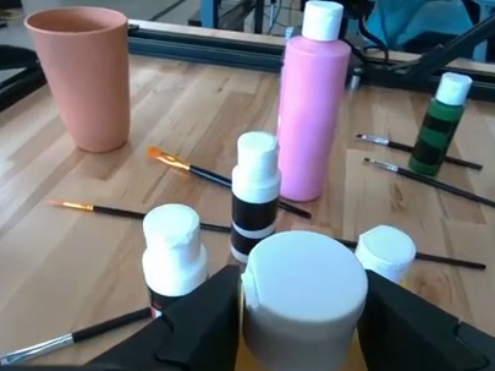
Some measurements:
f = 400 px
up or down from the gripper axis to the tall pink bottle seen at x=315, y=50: up
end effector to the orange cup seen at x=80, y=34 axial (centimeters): 26
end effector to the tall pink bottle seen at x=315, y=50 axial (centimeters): 21
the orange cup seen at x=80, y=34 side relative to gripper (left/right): left
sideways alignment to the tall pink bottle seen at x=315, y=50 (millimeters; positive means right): 27
